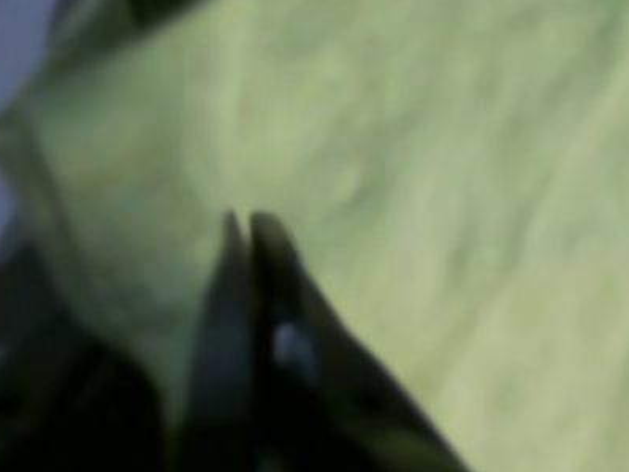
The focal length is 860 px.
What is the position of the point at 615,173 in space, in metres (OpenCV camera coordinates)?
(0.060, -0.012, 0.188)

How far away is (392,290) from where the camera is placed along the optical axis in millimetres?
158

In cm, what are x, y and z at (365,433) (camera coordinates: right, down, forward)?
(0.5, 1.9, 8.1)

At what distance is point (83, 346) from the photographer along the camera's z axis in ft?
0.31

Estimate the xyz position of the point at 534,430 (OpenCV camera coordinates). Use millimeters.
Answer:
(44, 40, 179)

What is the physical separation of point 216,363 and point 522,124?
0.10 metres

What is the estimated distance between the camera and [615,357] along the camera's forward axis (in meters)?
0.19

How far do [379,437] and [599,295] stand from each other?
0.12 m

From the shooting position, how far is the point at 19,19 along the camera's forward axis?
0.13 m

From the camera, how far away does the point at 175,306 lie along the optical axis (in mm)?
100

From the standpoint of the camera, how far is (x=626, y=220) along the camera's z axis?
7.47 inches

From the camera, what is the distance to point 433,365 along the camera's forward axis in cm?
16.3

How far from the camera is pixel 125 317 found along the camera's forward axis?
99mm

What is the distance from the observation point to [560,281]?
7.09 inches
